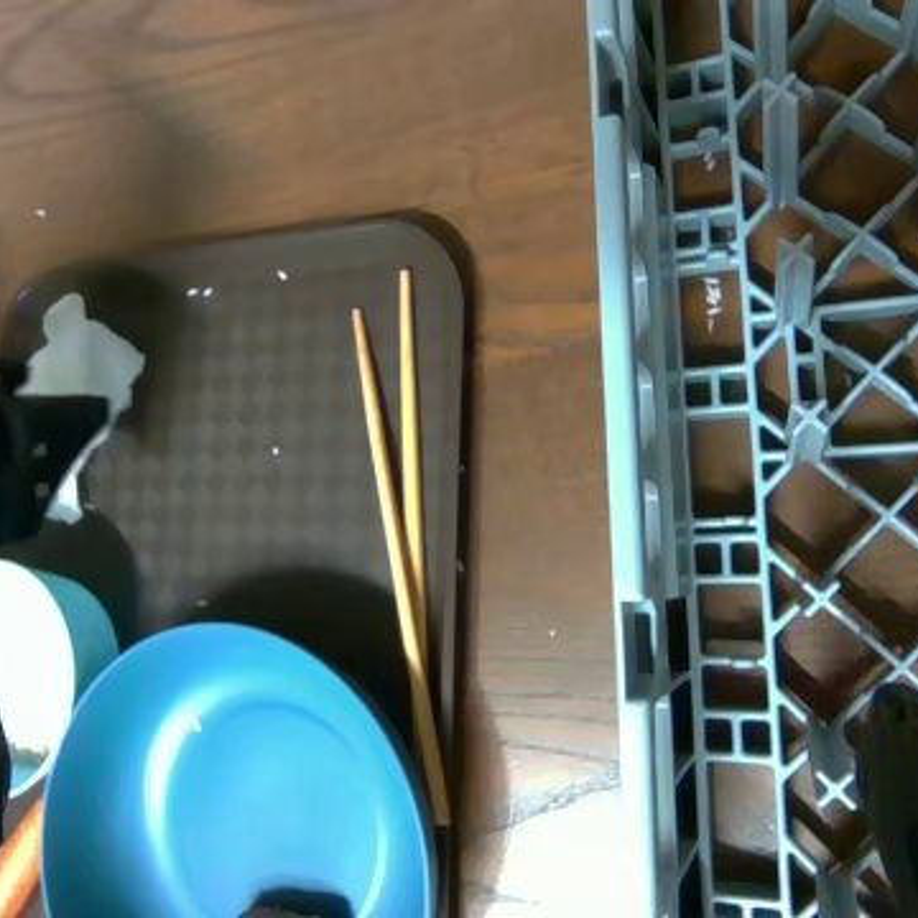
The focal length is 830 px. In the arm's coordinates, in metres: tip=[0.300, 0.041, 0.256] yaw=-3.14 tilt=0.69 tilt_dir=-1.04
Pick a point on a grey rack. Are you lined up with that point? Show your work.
Grey rack: pixel (682, 110)
Where the gripper would land if lowered vertically: (669, 646)
Offset right in the picture ≈ 0.006 m
Offset up in the picture ≈ 0.217 m
Picture right, in the arm's axes = (cos(yaw), sin(yaw)) = (cos(-3.14), sin(-3.14)) = (-1.000, -0.002)
Picture up, in the arm's axes = (-sin(yaw), cos(yaw)) = (0.002, -1.000)
Move = offset right × picture right + offset up × picture up = 0.006 × (-1.000, -0.002) + 0.217 × (0.002, -1.000) = (-0.006, -0.217) m
Goal = tip + move = (0.300, 0.041) + (-0.006, -0.217) = (0.294, -0.176) m
Length of the move = √((-0.006)² + (-0.217)²) = 0.217 m
Lined up (within 0.02 m)? 0.217 ≥ 0.02, so no
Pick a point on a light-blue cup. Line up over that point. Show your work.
Light-blue cup: pixel (14, 638)
Where the gripper would land if lowered vertically: (669, 646)
Offset right in the picture ≈ -0.360 m
Offset up in the picture ≈ -0.012 m
Picture right, in the arm's axes = (cos(yaw), sin(yaw)) = (cos(-3.14), sin(-3.14)) = (-1.000, -0.002)
Picture up, in the arm's axes = (-sin(yaw), cos(yaw)) = (0.002, -1.000)
Move = offset right × picture right + offset up × picture up = -0.360 × (-1.000, -0.002) + (-0.012) × (0.002, -1.000) = (0.360, 0.013) m
Goal = tip + move = (0.300, 0.041) + (0.360, 0.013) = (0.660, 0.054) m
Length of the move = √(0.360² + 0.013²) = 0.360 m
Already lined up (within 0.02 m)? 0.360 ≥ 0.02, so no
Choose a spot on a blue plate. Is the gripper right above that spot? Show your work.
Blue plate: pixel (233, 791)
Where the gripper would land if lowered vertically: (669, 646)
Offset right in the picture ≈ -0.220 m
Offset up in the picture ≈ -0.083 m
Picture right, in the arm's axes = (cos(yaw), sin(yaw)) = (cos(-3.14), sin(-3.14)) = (-1.000, -0.002)
Picture up, in the arm's axes = (-sin(yaw), cos(yaw)) = (0.002, -1.000)
Move = offset right × picture right + offset up × picture up = -0.220 × (-1.000, -0.002) + (-0.083) × (0.002, -1.000) = (0.220, 0.083) m
Goal = tip + move = (0.300, 0.041) + (0.220, 0.083) = (0.520, 0.124) m
Length of the move = √(0.220² + 0.083²) = 0.235 m
Lined up (within 0.02 m)? 0.235 ≥ 0.02, so no
